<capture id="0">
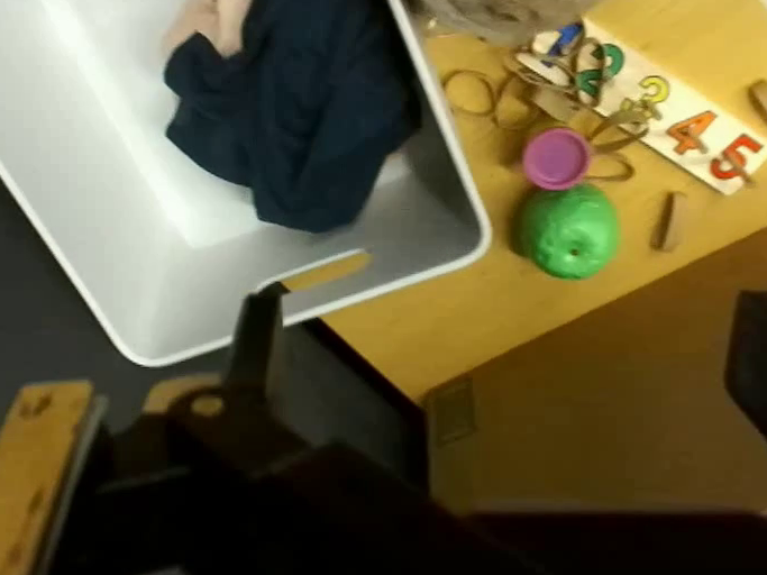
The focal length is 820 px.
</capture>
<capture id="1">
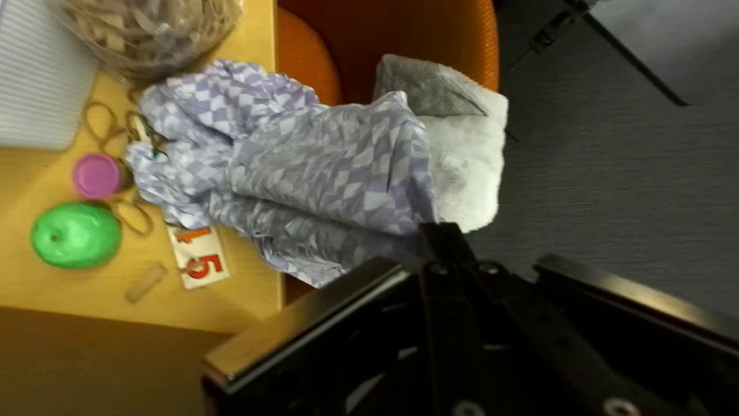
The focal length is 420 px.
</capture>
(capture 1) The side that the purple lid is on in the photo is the left.
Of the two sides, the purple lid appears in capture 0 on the right.
